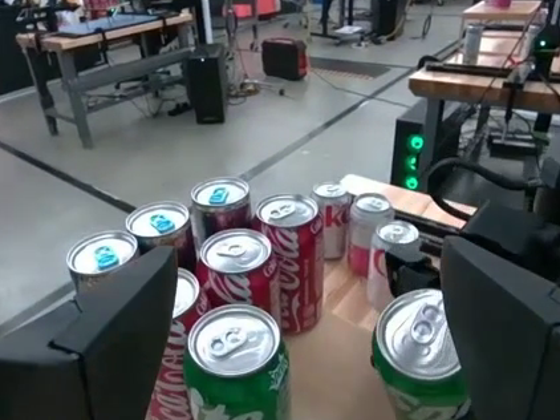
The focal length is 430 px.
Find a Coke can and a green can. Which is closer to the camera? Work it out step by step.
Coke can: at (372, 211), depth: about 63.2 cm
Green can: at (236, 359), depth: about 24.2 cm
Comparison: 24.2 < 63.2
Closer to the camera: green can
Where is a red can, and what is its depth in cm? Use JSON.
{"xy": [171, 386], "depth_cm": 29.1}
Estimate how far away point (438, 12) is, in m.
5.908
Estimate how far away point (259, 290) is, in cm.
31.5
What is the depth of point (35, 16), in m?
3.334
